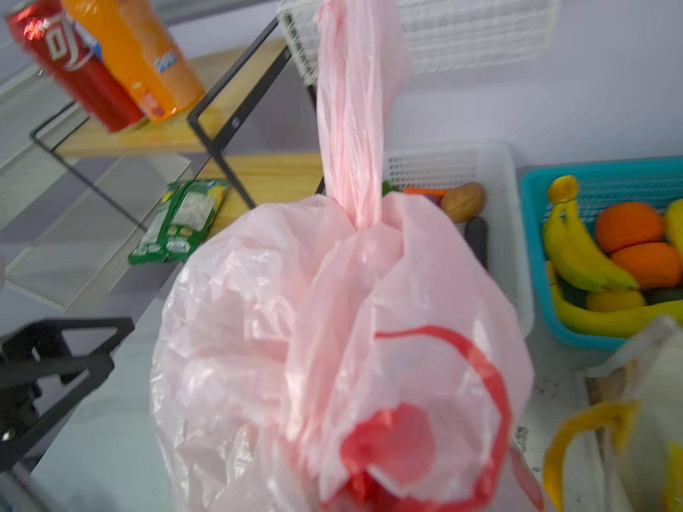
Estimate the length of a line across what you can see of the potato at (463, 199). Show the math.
Real size ≈ 5.8 cm
Endpoints: (457, 187), (472, 218)
Size in pixels = √((472 − 457)² + (218 − 187)²) = 34 px
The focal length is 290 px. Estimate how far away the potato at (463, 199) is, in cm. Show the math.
Depth = focal length × real size ÷ size in pixels = 290 × 5.8 ÷ 34 = 49.5 cm
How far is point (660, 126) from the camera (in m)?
0.41
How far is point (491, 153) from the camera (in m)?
0.51
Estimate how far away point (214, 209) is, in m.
0.48
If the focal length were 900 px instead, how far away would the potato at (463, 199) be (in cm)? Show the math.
Depth = focal length × real size ÷ size in pixels = 900 × 5.8 ÷ 34 = 153.5 cm
